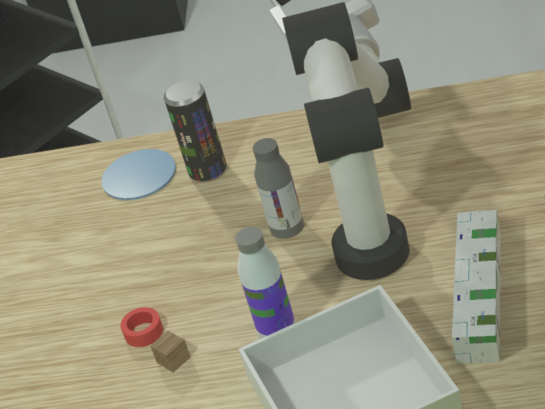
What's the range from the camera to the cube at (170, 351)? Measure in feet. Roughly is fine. About 5 ft.
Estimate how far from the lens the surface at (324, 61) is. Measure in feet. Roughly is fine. About 5 ft.
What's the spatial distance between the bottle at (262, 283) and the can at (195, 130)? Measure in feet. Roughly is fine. About 1 ft.
